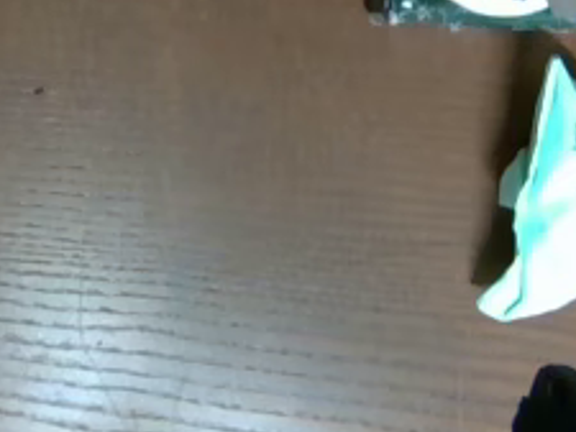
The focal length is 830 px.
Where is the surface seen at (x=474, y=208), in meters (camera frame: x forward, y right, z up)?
(0.288, 0.058, 0.003)

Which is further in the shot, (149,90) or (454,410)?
(454,410)

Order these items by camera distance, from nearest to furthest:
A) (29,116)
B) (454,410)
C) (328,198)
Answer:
(29,116), (328,198), (454,410)

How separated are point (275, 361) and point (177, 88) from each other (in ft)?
0.318

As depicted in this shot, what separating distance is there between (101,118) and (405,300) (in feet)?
0.381

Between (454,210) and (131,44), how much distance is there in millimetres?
117

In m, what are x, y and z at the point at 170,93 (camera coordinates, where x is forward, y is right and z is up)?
(0.265, -0.038, 0.039)

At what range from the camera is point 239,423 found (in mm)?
292

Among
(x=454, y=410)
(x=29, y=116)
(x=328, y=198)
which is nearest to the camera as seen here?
(x=29, y=116)

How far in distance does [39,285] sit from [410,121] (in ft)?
0.434

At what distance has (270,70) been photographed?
26.8 centimetres

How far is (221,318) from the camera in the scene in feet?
0.929

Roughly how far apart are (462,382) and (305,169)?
0.088 metres

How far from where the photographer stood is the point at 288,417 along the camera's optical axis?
294 millimetres

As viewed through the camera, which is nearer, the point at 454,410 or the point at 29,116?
the point at 29,116

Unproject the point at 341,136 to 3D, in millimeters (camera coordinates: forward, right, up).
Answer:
(276, 16, 26)

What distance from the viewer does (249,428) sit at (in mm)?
293

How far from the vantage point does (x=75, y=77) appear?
0.849ft

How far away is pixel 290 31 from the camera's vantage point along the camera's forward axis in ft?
0.874

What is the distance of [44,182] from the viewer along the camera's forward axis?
26.5cm

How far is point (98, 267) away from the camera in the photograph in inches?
10.77

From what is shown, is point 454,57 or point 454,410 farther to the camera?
point 454,410
